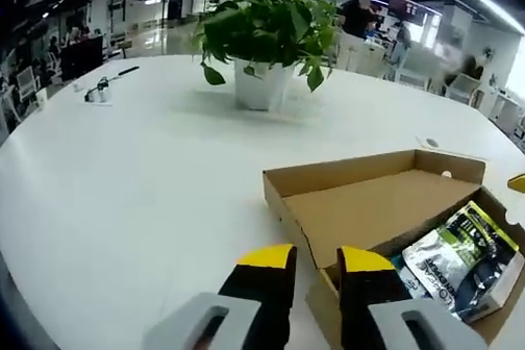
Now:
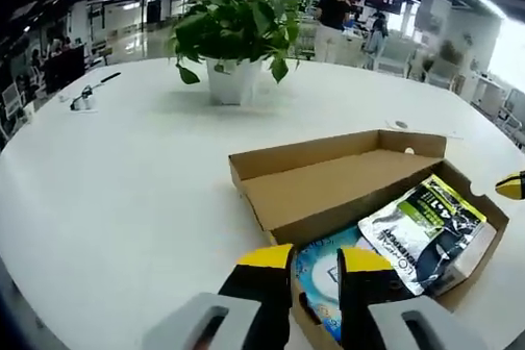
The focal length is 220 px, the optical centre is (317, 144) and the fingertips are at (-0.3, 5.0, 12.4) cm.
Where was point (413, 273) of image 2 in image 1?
[452, 303]
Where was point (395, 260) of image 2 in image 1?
[435, 291]
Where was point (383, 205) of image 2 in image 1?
[426, 233]
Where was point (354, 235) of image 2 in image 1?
[398, 264]
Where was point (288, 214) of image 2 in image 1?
[333, 239]
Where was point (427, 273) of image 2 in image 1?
[464, 303]
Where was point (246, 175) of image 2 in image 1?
[283, 193]
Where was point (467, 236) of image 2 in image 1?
[501, 266]
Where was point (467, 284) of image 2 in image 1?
[501, 315]
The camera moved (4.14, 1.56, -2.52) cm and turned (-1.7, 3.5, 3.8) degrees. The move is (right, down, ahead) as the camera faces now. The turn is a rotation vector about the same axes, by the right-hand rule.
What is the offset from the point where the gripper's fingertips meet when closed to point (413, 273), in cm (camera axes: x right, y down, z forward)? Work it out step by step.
Match in image 1: (452, 303)
Lens distortion: too large to triangulate
Estimated depth ~ 19.7 cm
Right of the camera ~ 10.7 cm
Down from the camera ~ 14.3 cm
Offset = (right, down, depth) - fingertips = (10.7, 14.3, 19.7) - (-0.3, 5.0, 12.4) = (11.0, 9.3, 7.3) cm
Between the fingers? no
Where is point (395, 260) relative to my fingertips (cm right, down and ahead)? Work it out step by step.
Match in image 1: (435, 291)
Lens distortion: too large to triangulate
Estimated depth ~ 21.1 cm
Right of the camera ~ 8.8 cm
Down from the camera ~ 13.0 cm
Offset = (right, down, depth) - fingertips = (8.8, 13.0, 21.1) - (-0.3, 5.0, 12.4) = (9.1, 8.0, 8.7) cm
Between the fingers? no
